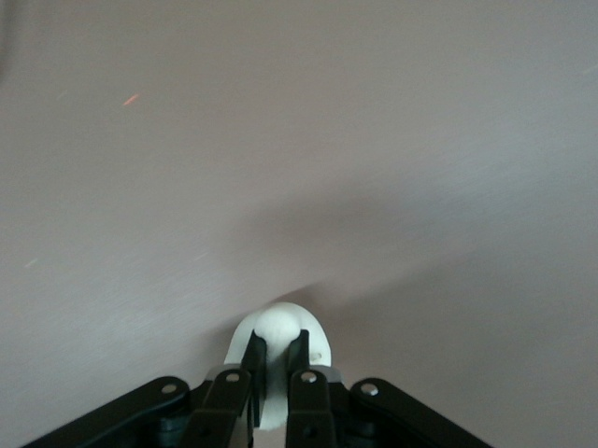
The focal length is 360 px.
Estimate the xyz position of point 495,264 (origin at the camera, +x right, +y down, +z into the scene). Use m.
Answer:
(0.104, 0.020, 0.193)

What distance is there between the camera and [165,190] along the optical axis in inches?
7.47

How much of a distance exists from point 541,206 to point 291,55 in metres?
0.161

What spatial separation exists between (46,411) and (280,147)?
0.577 feet

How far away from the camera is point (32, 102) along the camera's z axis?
0.628 ft

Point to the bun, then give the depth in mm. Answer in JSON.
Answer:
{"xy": [281, 325], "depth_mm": 147}

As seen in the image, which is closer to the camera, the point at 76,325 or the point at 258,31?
the point at 76,325

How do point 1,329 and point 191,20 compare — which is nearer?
point 1,329

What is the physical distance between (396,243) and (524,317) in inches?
3.10

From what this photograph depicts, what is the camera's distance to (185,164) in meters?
0.191

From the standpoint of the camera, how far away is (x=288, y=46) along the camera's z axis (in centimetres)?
20.1

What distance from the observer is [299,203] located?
0.192m

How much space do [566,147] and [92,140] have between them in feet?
0.852

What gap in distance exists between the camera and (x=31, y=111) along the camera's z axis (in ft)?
0.626

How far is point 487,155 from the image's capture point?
0.199 metres

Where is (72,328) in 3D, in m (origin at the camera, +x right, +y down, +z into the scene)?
(-0.115, 0.050, 0.180)

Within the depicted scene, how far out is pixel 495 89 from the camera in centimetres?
20.3
